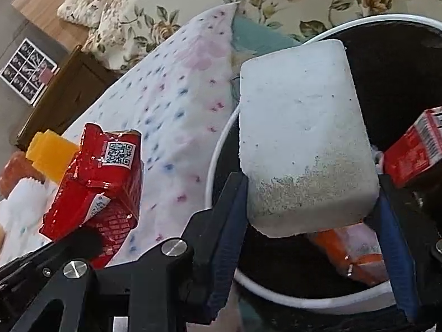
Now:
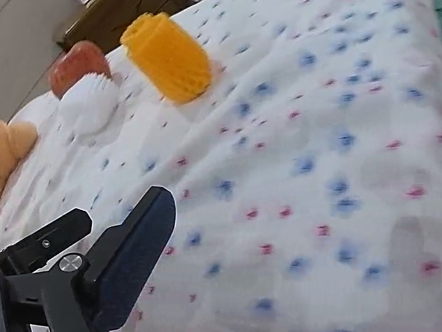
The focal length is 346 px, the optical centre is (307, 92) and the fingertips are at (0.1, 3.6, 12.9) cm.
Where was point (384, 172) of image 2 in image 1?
[147, 227]
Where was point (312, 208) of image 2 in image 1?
[121, 256]
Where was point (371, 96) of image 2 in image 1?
[147, 174]
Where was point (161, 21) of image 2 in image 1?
[46, 137]
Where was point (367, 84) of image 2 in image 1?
[152, 164]
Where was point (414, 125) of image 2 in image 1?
[167, 191]
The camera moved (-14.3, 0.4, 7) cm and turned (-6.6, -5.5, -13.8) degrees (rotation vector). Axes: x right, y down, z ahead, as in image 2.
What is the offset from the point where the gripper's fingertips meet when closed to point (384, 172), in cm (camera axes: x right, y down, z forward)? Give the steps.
Match in image 1: (147, 227)
Lens distortion: too large to triangulate
Depth ≈ 15.9 cm
Right of the camera ≈ 3.7 cm
Down from the camera ≈ 3.8 cm
From the fingertips = (right, down, depth) - fingertips = (3.7, 3.8, 15.9) - (0.1, 3.6, 12.9) = (3.6, 0.2, 3.0) cm
Would closing now pinch that exact spot? no
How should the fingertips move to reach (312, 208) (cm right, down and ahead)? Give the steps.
Match in image 1: (121, 256)
Lens distortion: too large to triangulate
Depth ≈ 16.5 cm
Right of the camera ≈ 0.2 cm
Down from the camera ≈ 5.7 cm
From the fingertips = (right, down, depth) - fingertips = (0.2, 5.7, 16.5) - (0.1, 3.6, 12.9) = (0.1, 2.1, 3.6) cm
Would closing now pinch that exact spot? no
